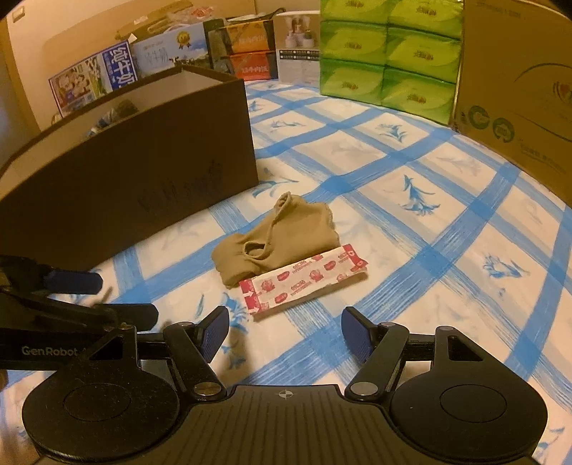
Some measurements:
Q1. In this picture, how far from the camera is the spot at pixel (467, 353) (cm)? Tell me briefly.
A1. The range from the camera to the spot at pixel (467, 353) is 6.8 centimeters.

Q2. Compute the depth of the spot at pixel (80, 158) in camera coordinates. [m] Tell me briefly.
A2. In camera coordinates, the spot at pixel (80, 158) has a depth of 0.157 meters.

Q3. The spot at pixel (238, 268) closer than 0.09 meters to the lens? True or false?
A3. false

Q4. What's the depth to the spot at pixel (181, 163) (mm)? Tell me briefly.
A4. Looking through the camera, the spot at pixel (181, 163) is about 216 millimeters away.

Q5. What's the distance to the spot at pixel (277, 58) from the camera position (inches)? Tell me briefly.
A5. The distance between the lens and the spot at pixel (277, 58) is 20.0 inches.

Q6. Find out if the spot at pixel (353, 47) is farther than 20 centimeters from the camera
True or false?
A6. true

